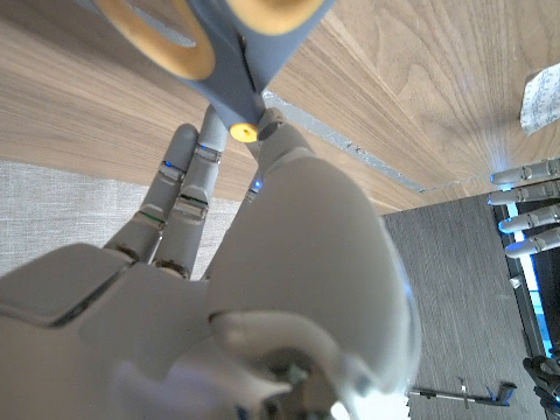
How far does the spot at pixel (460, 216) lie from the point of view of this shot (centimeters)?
176.1 centimeters

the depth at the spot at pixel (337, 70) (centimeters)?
22.1 centimeters

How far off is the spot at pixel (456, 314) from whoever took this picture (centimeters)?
170.7 centimeters

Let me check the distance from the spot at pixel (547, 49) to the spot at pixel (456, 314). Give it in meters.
1.841 meters

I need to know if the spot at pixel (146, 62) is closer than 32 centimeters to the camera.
yes

